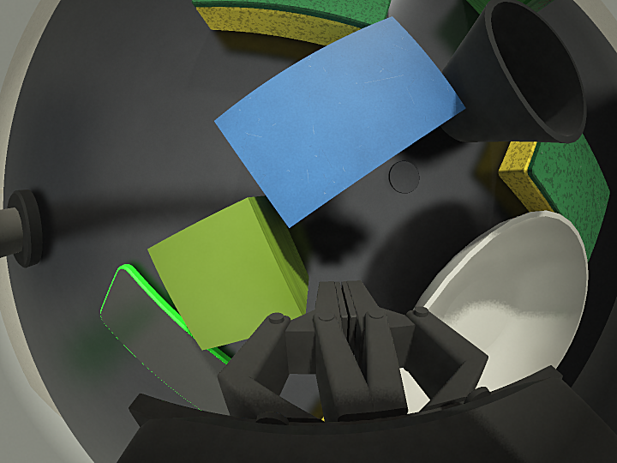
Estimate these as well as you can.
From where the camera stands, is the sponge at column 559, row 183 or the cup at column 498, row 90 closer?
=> It's the cup.
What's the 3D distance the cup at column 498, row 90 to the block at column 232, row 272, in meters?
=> It's about 0.124m.
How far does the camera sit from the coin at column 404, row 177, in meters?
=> The camera is 0.133m from the coin at column 404, row 177.
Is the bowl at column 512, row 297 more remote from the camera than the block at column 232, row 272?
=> yes
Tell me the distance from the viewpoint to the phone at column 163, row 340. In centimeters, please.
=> About 15.1cm.
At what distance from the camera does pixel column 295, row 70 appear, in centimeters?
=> The depth is 8.3cm.
